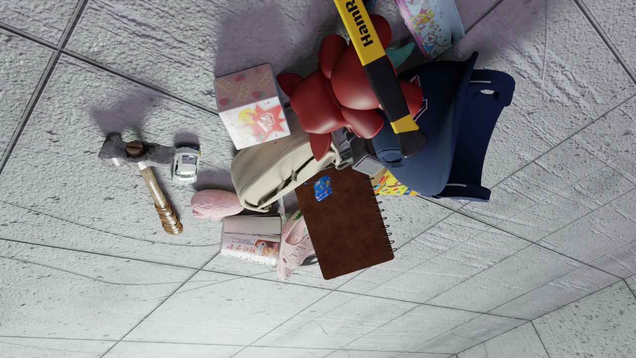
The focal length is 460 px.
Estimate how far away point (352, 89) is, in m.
0.620
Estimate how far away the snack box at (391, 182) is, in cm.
101.2
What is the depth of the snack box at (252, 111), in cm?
72.6
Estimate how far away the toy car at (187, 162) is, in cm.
84.1
